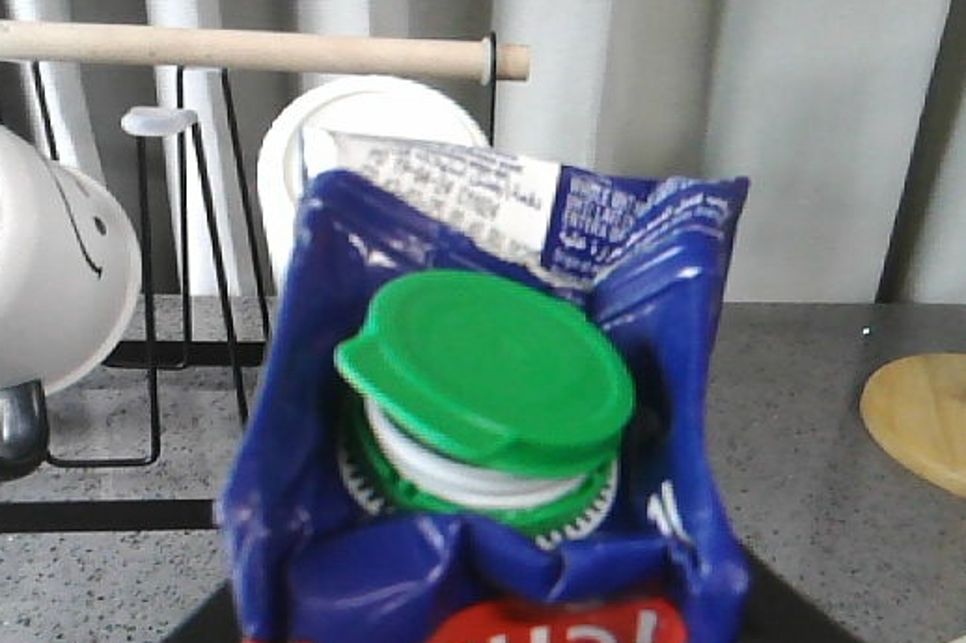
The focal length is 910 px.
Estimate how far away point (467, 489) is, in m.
0.082
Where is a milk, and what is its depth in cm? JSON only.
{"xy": [482, 537], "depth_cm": 7.9}
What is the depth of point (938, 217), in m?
0.560
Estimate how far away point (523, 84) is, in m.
0.489
